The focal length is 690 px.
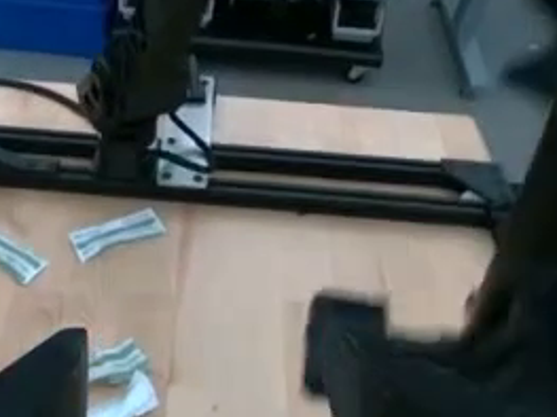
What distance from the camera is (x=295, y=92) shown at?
2326mm

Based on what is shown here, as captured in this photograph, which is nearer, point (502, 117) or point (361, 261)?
point (361, 261)

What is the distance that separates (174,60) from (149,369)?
249mm

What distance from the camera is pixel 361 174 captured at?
733 mm

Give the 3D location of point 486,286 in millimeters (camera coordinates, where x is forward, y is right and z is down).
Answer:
(286, 78, 31)

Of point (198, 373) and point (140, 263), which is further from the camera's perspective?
point (140, 263)

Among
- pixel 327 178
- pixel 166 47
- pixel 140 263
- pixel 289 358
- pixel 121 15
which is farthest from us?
pixel 121 15

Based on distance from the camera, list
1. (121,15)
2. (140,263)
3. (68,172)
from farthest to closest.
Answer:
1. (121,15)
2. (68,172)
3. (140,263)

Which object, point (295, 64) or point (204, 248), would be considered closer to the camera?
point (204, 248)

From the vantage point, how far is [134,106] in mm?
587

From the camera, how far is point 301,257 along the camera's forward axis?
655 millimetres

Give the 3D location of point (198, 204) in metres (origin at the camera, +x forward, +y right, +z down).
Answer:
(0.682, -0.082, -0.004)

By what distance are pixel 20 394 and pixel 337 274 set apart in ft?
1.905

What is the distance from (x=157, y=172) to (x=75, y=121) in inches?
5.22

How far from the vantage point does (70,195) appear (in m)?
0.661

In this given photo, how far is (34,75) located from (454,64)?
57.98 inches

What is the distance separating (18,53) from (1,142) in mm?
1748

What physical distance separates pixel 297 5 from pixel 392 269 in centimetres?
181.6

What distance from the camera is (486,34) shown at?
9.328ft

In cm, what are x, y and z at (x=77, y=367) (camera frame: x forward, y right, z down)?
(8.7, -2.7, 2.1)

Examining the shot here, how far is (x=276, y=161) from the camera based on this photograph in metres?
0.720

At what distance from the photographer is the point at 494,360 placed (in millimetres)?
278

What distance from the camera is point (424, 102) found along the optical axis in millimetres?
2412
